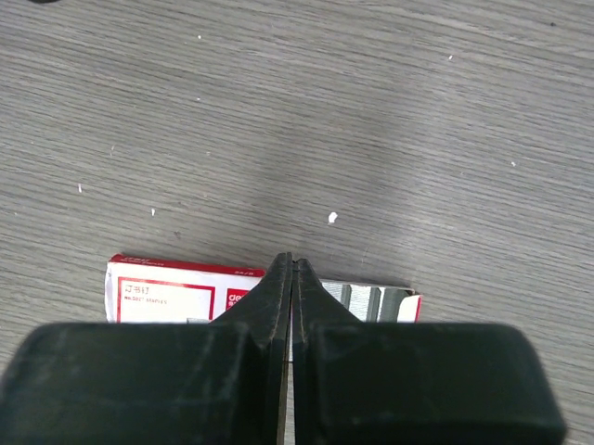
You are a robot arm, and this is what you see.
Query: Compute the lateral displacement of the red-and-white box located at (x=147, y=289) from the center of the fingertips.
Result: Left by 6.2 cm
